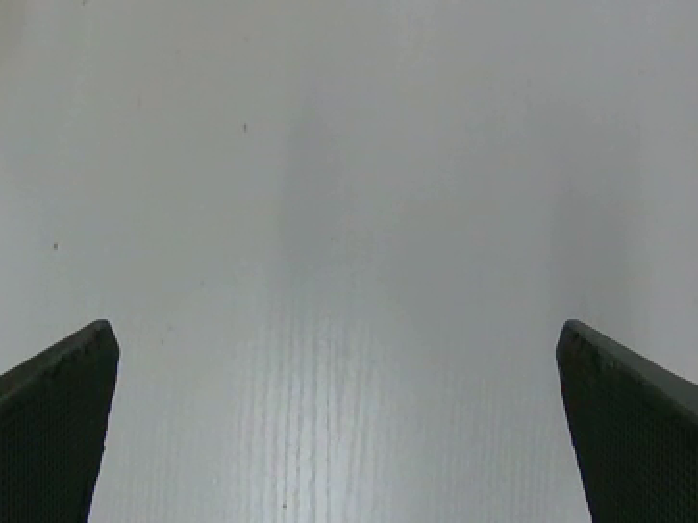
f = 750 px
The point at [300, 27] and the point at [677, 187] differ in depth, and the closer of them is the point at [677, 187].
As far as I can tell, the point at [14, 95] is sixteen inches from the camera.
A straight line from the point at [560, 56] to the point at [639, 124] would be two inches long.
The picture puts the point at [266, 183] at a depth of fourteen inches.
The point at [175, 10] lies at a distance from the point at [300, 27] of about three inches.
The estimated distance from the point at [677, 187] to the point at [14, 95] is fourteen inches.
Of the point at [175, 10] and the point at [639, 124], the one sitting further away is the point at [175, 10].
